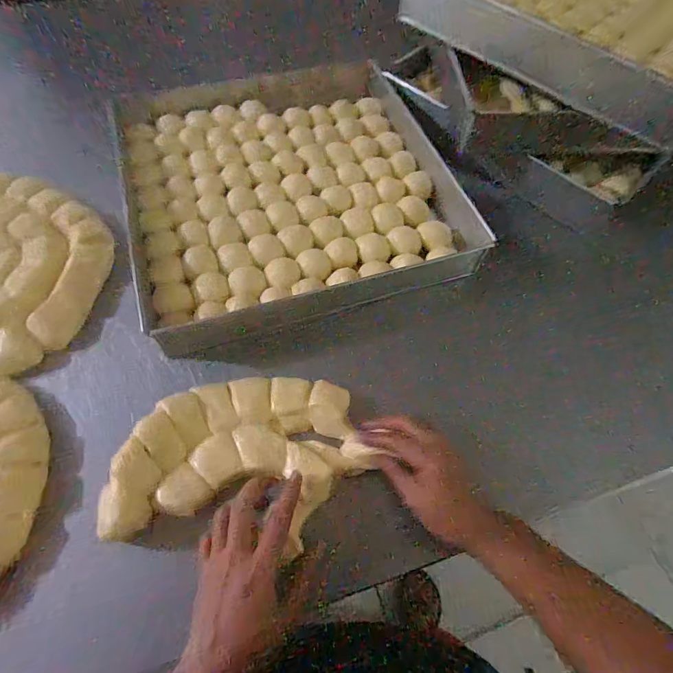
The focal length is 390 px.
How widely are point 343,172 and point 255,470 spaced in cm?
42.6

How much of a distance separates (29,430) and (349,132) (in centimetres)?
57.6

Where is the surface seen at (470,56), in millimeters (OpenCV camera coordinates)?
(187, -392, 550)

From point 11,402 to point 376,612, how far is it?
15.80 inches

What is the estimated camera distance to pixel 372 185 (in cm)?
56.1

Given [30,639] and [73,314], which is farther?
[73,314]

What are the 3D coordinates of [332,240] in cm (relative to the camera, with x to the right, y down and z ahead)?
(-0.6, -12.6, 51.2)

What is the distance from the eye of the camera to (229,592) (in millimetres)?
296

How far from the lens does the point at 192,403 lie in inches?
15.57

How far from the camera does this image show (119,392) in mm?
428

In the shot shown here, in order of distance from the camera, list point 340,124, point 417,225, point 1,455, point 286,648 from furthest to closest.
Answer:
point 340,124, point 417,225, point 1,455, point 286,648

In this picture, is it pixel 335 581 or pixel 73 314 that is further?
pixel 73 314

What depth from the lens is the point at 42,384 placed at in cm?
41.9

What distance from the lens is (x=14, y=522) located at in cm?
35.3

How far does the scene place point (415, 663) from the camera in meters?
0.29

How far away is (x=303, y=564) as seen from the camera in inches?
12.81

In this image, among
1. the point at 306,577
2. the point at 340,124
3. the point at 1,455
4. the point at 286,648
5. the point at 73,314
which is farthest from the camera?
the point at 340,124

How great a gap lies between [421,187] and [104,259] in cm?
43.2

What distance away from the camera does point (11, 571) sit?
34.0cm

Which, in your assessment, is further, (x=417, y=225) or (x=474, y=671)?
(x=417, y=225)

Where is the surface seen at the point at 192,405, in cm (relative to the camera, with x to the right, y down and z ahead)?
(-14.5, 6.9, 39.5)

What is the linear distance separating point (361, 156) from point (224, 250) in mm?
256

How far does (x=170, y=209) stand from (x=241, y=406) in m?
0.29
